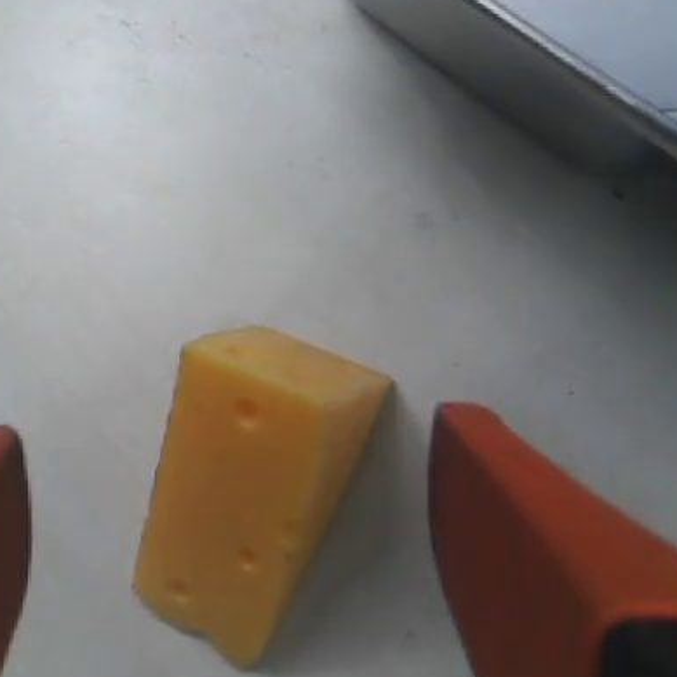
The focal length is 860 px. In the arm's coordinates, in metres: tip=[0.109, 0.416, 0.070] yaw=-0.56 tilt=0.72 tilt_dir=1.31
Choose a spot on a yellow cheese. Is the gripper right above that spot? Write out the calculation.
Yellow cheese: at (253, 512)
Spot straight below the gripper: (281, 501)
Gap right in the image ≈ -0.006 m
Gap up in the image ≈ -0.001 m
Image right, in the arm's axes = (cos(yaw), sin(yaw)) = (cos(-0.56), sin(-0.56)) = (0.847, -0.531)
Image up, in the arm's axes = (-sin(yaw), cos(yaw)) = (0.531, 0.847)
Move = gap right · image right + gap up · image up = -0.006 · (0.847, -0.531) + (-0.001) · (0.531, 0.847) = (-0.006, 0.002) m
Target = tip + move = (0.109, 0.416) + (-0.006, 0.002) = (0.103, 0.418) m
Length of the move = √((-0.006)² + 0.002²) = 0.006 m
Lined up (within 0.02 m)? 0.006 < 0.02, so yes
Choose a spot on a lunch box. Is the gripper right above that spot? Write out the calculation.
Lunch box: at (505, 33)
Spot straight below the gripper: (281, 501)
Gap right in the image ≈ 0.045 m
Gap up in the image ≈ 0.083 m
Image right, in the arm's axes = (cos(yaw), sin(yaw)) = (cos(-0.56), sin(-0.56)) = (0.847, -0.531)
Image up, in the arm's axes = (-sin(yaw), cos(yaw)) = (0.531, 0.847)
Move = gap right · image right + gap up · image up = 0.045 · (0.847, -0.531) + 0.083 · (0.531, 0.847) = (0.082, 0.046) m
Target = tip + move = (0.109, 0.416) + (0.082, 0.046) = (0.191, 0.462) m
Length of the move = √(0.082² + 0.046²) = 0.094 m
Lined up (within 0.02 m)? 0.094 ≥ 0.02, so no
